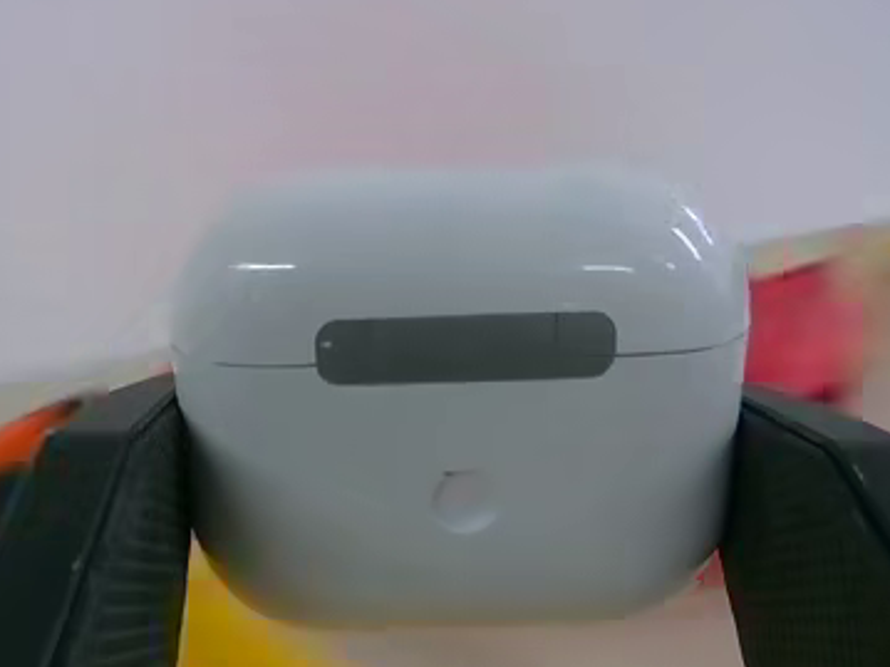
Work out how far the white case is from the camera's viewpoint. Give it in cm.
approx. 8.4 centimetres
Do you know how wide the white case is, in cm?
approx. 5.0 centimetres
